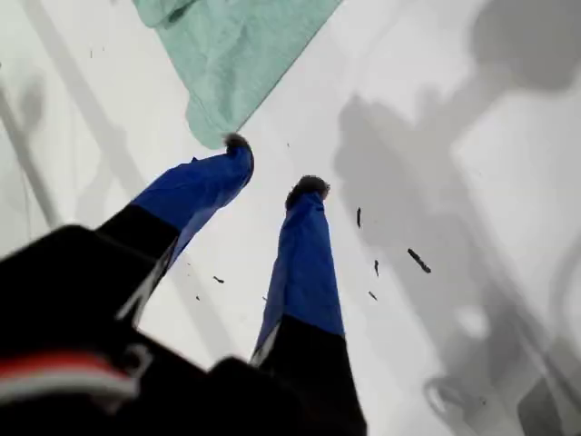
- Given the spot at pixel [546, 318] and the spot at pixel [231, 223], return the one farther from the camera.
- The spot at pixel [231, 223]
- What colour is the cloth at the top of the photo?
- The cloth is a pale green.
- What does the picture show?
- A robot gripper with two taped fingers is held over a white surface that has dark marks on it and a piece of cloth near the top.
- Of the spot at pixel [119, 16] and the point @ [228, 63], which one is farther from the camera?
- The spot at pixel [119, 16]
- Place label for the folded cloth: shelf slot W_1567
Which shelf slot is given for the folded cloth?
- Shelf slot W_1567
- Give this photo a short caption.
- Gripper above a marked white surface
